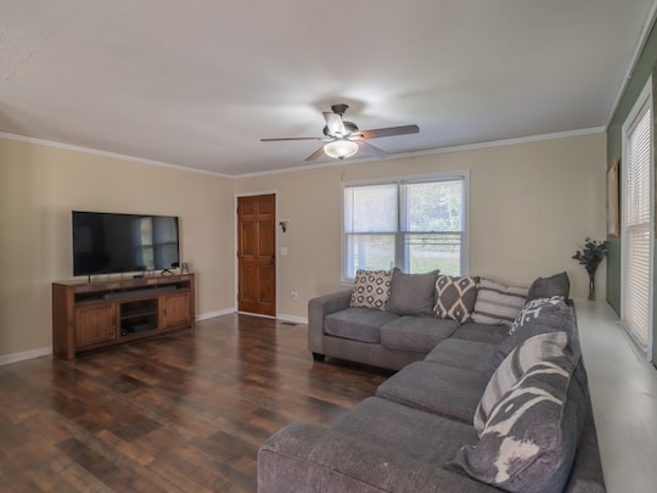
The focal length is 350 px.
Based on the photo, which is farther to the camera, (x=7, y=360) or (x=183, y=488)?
(x=7, y=360)

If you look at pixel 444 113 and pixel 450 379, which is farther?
pixel 444 113

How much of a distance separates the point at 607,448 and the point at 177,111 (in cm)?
350

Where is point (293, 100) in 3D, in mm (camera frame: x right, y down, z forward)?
(-266, -1162, 2812)

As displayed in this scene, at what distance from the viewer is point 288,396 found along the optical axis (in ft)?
9.81

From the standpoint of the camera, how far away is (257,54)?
2131mm

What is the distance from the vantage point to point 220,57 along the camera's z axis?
2196 mm

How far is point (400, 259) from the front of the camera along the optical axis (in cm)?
455

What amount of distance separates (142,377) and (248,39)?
3.11 m

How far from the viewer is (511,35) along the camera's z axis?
185 centimetres

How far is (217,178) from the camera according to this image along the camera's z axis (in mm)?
6048

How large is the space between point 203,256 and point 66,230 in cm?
185

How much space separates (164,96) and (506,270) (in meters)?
3.75

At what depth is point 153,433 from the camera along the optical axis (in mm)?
2474

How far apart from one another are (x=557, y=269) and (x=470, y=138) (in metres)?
1.70

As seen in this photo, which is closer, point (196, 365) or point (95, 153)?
point (196, 365)

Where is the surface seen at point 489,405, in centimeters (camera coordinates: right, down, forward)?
(64, 63, 136)

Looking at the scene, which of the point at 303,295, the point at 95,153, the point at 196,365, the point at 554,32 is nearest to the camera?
the point at 554,32

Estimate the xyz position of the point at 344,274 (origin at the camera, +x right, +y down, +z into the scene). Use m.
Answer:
(0.25, 0.40, 5.05)

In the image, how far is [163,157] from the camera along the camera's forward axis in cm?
494

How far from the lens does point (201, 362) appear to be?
3866 mm

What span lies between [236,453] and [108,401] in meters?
1.44

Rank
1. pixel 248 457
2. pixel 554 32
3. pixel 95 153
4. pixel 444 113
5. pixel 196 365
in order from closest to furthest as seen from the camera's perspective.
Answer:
pixel 554 32 < pixel 248 457 < pixel 444 113 < pixel 196 365 < pixel 95 153
